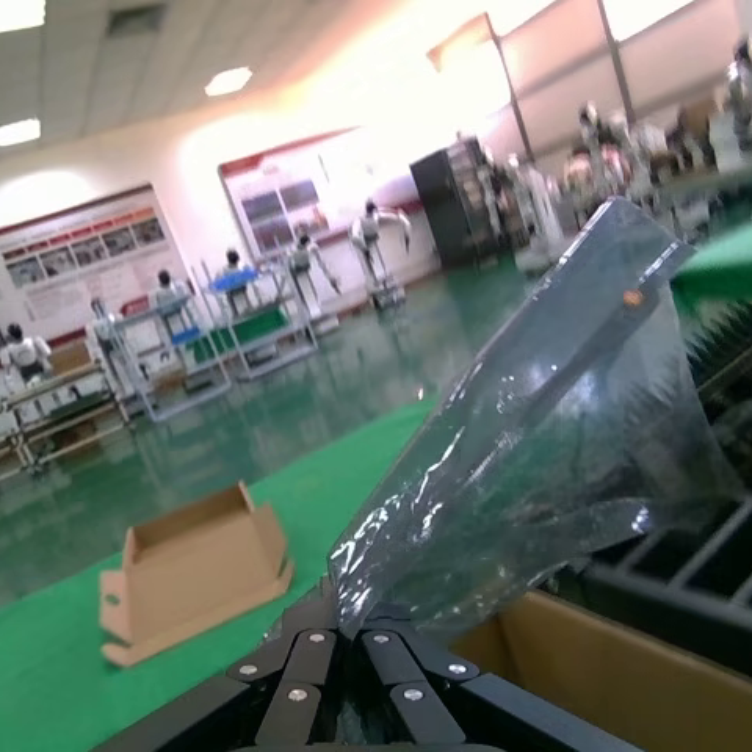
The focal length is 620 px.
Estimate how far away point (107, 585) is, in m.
0.971
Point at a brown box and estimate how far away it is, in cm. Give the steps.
Pixel: (74, 356)
Opposite edges: (52, 365), (88, 350)
Size in pixels = √((88 − 52)² + (365 − 350)²) = 39 px
True size ≈ 43.3 cm
Distance = focal length × true size ÷ size in pixels = 620 × 43.3 ÷ 39 = 688.4 cm
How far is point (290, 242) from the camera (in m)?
9.512
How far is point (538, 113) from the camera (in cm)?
901.0
